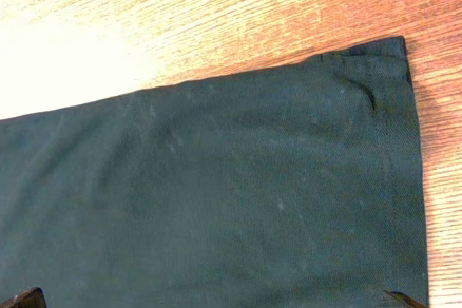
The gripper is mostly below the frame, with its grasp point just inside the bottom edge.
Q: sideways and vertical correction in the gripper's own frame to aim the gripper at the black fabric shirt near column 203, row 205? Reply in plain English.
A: To line the gripper up with the black fabric shirt near column 203, row 205 in its own frame, it should move 1.1 centimetres to the left and 3.4 centimetres down.
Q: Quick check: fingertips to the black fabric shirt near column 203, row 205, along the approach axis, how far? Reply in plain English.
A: Projected onto the approach axis, the distance from the fingertips to the black fabric shirt comes to 12.2 centimetres.
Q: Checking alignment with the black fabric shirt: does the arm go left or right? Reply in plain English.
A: In this image, the black fabric shirt sits on the gripper's left.
